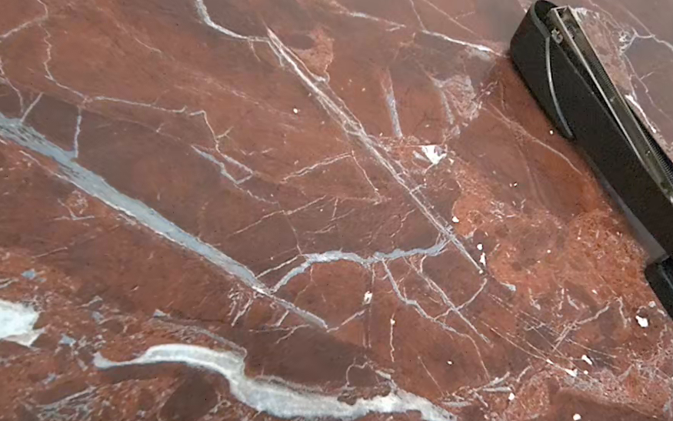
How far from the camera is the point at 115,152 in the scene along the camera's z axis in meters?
0.198

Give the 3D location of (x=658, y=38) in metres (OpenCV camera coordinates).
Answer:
(0.218, -0.107, 0.357)

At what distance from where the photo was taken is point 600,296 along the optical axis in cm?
23.6

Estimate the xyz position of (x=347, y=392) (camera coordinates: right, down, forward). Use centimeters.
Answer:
(0.4, 6.2, 18.0)

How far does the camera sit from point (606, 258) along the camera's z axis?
0.817 ft

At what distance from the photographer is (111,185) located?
19.2cm

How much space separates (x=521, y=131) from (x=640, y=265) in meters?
0.087

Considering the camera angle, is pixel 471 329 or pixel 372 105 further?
pixel 372 105

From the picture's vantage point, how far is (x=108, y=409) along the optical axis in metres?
0.156

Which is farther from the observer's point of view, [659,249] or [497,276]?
[659,249]

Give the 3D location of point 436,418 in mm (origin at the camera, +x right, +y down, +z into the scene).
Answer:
(37, 73, 185)

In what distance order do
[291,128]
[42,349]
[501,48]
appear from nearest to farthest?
[42,349] → [291,128] → [501,48]

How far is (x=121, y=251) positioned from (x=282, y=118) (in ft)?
0.282

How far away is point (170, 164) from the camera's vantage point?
0.202 metres

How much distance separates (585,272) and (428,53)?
0.130 metres

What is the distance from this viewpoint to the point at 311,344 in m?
0.185

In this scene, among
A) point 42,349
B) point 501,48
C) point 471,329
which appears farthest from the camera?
point 501,48

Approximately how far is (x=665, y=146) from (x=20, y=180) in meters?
0.327

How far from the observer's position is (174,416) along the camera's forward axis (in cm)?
16.0

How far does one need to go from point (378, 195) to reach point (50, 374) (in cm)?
13.7

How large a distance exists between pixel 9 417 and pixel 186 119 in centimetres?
11.7

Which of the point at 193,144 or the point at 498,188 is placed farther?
the point at 498,188

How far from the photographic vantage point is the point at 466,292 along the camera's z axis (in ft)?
0.706
